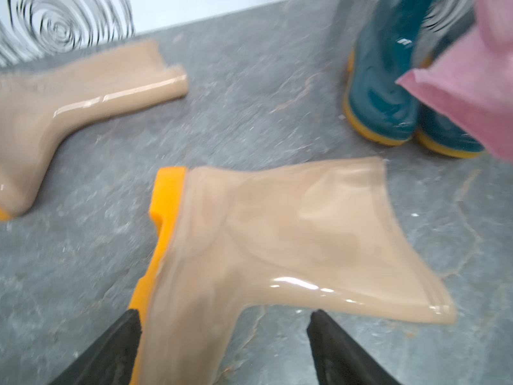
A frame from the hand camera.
Q: How far from the tips of my gripper is the beige rubber boot at pixel 0,137?
[a] 303 millimetres
[b] 558 millimetres
A: a
Q: Which way is the teal boot at pixel 380,107, left or right of the gripper jaws?
[a] right
[b] left
A: a
Q: How far must you still advance to be level with the teal boot at pixel 380,107?
[a] 403 millimetres
[b] 246 millimetres
A: b
Q: Up or down relative to the camera picture to get the arm pointing at the teal boot at pixel 380,107?
[a] down
[b] up
A: b
